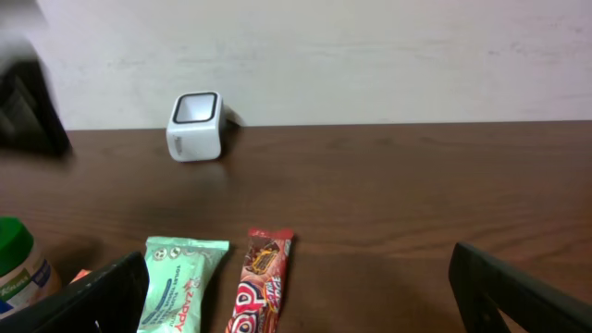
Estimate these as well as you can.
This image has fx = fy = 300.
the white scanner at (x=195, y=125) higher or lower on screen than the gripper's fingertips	higher
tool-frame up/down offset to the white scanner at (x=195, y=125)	down by 2.7 inches
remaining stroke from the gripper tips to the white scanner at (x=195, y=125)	15.3 inches
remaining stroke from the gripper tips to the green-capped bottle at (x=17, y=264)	4.7 inches
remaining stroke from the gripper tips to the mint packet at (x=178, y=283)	4.9 inches
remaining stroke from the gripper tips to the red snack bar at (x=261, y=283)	5.0 inches
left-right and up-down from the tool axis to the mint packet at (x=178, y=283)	left by 4.0 inches; down by 5.2 inches
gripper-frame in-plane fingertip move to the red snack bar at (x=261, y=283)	left by 1.1 inches; down by 5.3 inches
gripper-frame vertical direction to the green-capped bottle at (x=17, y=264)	down
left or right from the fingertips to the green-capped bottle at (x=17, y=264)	left
